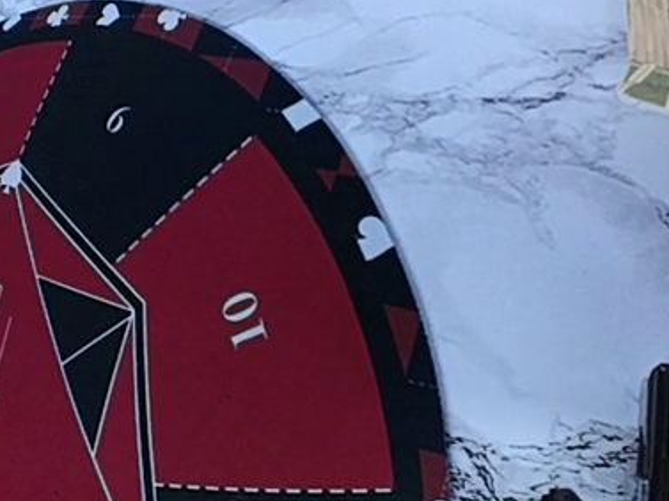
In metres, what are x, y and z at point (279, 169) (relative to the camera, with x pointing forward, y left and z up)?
(0.227, 0.021, 0.030)

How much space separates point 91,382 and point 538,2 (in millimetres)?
231

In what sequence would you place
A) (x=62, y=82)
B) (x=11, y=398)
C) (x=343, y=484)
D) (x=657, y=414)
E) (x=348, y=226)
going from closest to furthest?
(x=657, y=414) → (x=343, y=484) → (x=348, y=226) → (x=11, y=398) → (x=62, y=82)

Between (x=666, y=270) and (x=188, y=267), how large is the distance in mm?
169

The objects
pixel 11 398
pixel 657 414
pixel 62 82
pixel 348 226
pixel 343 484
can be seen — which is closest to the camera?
pixel 657 414

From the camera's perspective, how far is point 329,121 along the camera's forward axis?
0.746 feet

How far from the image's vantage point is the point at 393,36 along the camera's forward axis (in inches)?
9.08

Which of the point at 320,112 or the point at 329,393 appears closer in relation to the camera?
the point at 329,393

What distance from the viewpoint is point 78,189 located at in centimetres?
25.6

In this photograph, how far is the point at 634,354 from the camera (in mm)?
173

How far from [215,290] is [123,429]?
65mm

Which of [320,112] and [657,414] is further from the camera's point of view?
[320,112]

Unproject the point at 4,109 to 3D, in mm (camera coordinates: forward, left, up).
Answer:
(292, 179, 73)

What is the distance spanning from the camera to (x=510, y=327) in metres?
0.188

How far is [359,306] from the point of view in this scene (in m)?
0.204

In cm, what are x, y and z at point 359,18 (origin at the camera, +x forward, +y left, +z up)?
(23.8, -0.9, 9.4)

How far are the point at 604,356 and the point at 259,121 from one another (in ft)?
0.501

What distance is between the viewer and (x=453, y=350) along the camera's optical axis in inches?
7.56

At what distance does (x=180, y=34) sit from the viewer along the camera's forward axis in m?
0.264

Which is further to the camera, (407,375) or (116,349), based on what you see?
(116,349)

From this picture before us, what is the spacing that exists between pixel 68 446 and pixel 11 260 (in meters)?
0.092

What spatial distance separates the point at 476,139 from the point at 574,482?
0.120 metres

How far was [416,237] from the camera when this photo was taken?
206 millimetres
